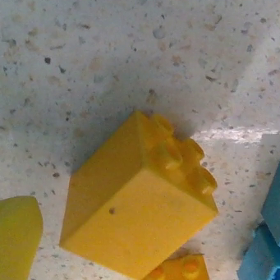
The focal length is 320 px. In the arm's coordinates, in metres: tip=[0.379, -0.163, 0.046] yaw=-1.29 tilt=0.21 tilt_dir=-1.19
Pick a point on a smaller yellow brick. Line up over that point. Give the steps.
Smaller yellow brick: at (178, 276)
Where the gripper would land: (176, 210)
Error right in the picture ≈ 0.005 m
Error up in the picture ≈ -0.063 m
Picture right, in the arm's axes = (cos(yaw), sin(yaw)) = (cos(-1.29), sin(-1.29)) = (0.277, -0.961)
Picture up, in the arm's axes = (-sin(yaw), cos(yaw)) = (0.961, 0.277)
Move = error right × picture right + error up × picture up = 0.005 × (0.277, -0.961) + (-0.063) × (0.961, 0.277) = (-0.059, -0.022) m
Target = tip + move = (0.379, -0.163) + (-0.059, -0.022) = (0.320, -0.185) m
Length of the move = √((-0.059)² + (-0.022)²) = 0.063 m
Lined up to begin with (within 0.02 m)? 0.063 ≥ 0.02, so no
